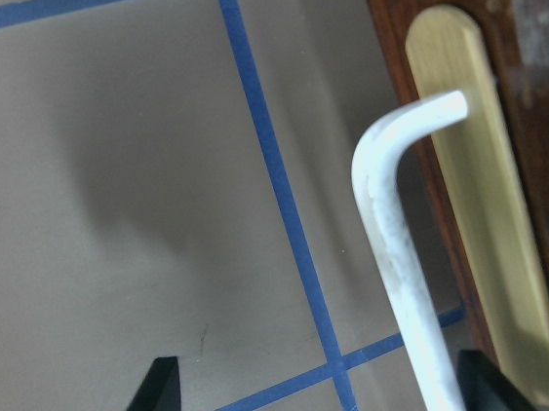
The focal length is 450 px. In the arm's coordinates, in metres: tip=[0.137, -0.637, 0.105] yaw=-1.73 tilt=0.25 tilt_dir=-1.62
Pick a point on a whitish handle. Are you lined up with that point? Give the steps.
Whitish handle: at (392, 250)
Spot straight below the gripper: (255, 286)
Offset right in the image ≈ 0.006 m
Offset up in the image ≈ 0.049 m
Image right, in the arm's axes = (cos(yaw), sin(yaw)) = (cos(-1.73), sin(-1.73)) = (-0.159, -0.987)
Image up, in the arm's axes = (-sin(yaw), cos(yaw)) = (0.987, -0.159)
Move = offset right × image right + offset up × image up = 0.006 × (-0.159, -0.987) + 0.049 × (0.987, -0.159) = (0.047, -0.014) m
Target = tip + move = (0.137, -0.637) + (0.047, -0.014) = (0.184, -0.651) m
Distance to move = √(0.047² + (-0.014)²) = 0.049 m
Lined up (within 0.02 m)? 0.049 ≥ 0.02, so no
